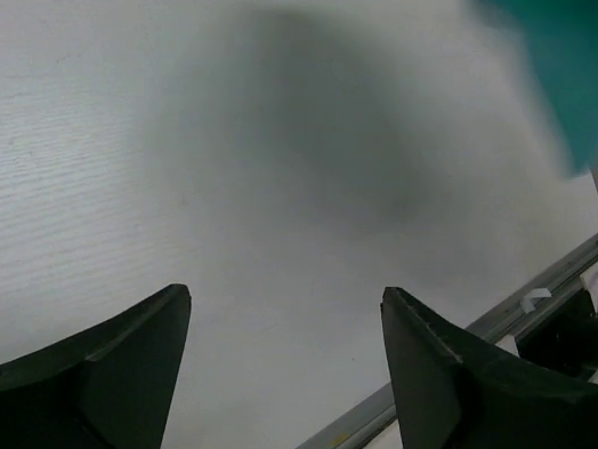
Prompt: Am I right that point column 339, row 413 is closer to the camera than point column 452, row 118, or not?
Response: Yes.

Prompt: Is the separation between point column 223, row 328 and the camera under 200 mm?
Response: No.

Prompt: Find the distance between point column 402, row 221 and the camera. Measure in millimetres. Digits only.
Response: 431

